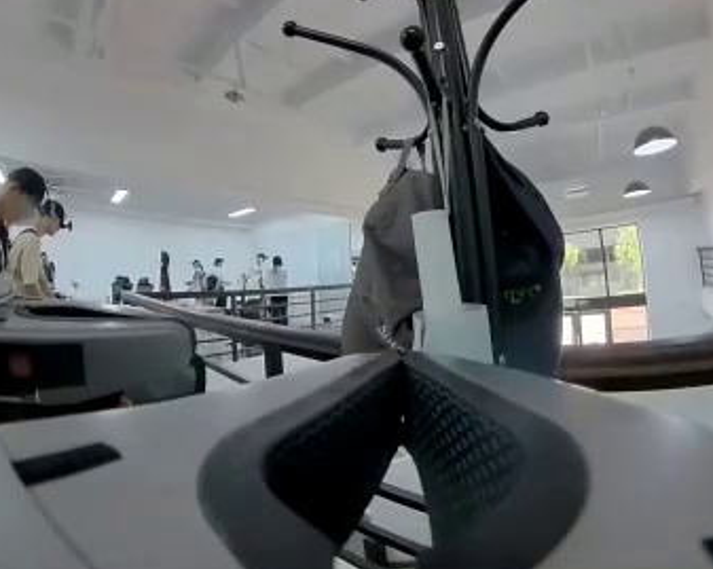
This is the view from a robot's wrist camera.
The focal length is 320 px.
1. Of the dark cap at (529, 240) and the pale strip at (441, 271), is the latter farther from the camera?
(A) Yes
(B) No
(B)
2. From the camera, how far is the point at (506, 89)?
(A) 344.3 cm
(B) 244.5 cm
(A)
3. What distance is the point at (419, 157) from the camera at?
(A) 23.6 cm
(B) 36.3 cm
(B)
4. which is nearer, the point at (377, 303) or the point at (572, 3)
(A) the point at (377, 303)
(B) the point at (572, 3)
(A)
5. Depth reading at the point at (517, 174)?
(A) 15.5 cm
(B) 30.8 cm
(B)
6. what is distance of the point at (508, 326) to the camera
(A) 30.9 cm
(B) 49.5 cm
(A)
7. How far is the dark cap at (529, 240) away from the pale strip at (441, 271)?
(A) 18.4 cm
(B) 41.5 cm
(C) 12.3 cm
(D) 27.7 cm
(C)
